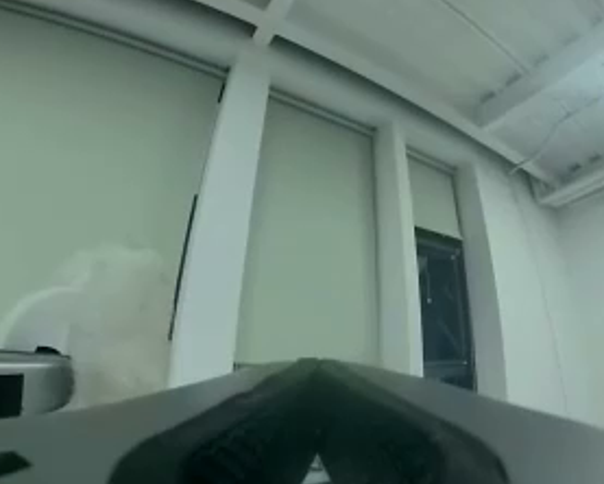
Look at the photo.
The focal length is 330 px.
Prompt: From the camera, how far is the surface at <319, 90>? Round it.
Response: about 1.8m

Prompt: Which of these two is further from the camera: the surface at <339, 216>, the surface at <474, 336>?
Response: the surface at <474, 336>

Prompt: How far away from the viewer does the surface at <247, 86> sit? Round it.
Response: about 1.5m

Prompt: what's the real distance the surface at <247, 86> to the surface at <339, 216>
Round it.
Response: about 0.8m

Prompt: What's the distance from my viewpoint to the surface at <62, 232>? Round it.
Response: about 1.1m

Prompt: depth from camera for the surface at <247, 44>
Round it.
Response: about 1.5m

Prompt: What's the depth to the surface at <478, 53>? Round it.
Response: about 1.7m

